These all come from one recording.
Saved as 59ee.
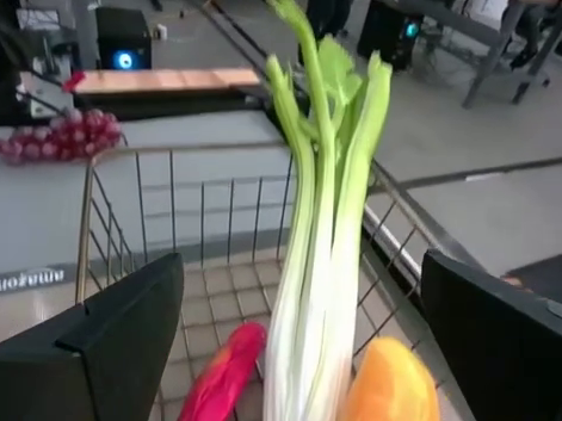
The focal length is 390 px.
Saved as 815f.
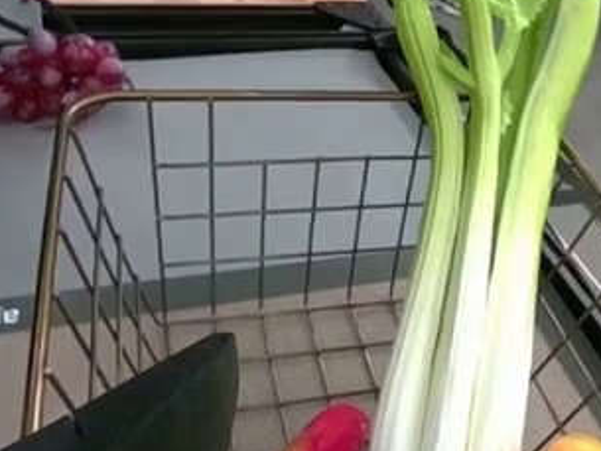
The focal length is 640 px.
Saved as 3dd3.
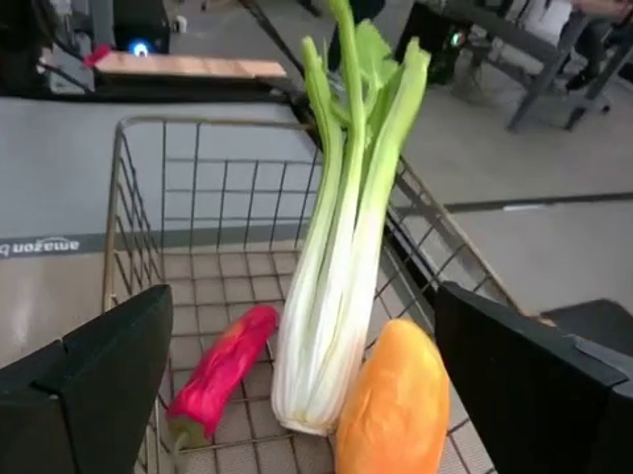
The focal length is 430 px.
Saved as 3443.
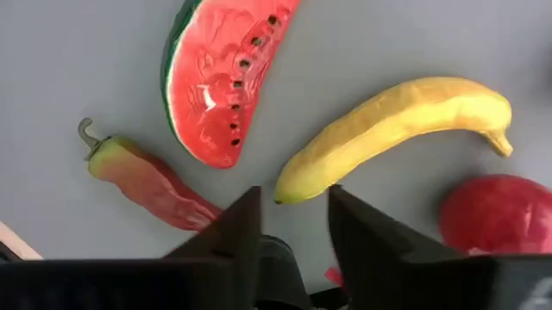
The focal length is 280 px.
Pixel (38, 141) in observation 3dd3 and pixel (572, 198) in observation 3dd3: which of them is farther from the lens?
pixel (572, 198) in observation 3dd3
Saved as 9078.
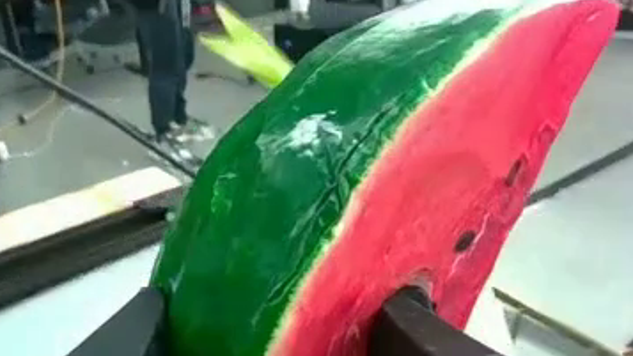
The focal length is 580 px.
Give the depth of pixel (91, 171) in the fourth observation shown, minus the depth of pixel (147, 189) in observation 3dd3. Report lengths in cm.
-24.5
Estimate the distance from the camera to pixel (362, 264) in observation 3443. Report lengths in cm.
7.3
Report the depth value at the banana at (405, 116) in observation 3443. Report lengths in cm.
17.7
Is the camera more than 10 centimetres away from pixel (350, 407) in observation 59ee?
Yes
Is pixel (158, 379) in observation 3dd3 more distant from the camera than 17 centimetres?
No
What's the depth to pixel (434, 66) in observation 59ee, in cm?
372.4
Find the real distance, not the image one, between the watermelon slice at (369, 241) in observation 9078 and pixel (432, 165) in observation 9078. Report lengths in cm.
1.5
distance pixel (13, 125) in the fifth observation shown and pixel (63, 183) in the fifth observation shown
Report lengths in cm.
114.8
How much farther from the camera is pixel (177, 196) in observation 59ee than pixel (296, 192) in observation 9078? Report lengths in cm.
37.1
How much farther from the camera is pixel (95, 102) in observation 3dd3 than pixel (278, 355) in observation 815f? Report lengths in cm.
18.7
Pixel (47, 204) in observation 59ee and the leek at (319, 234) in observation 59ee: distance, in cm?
29.9
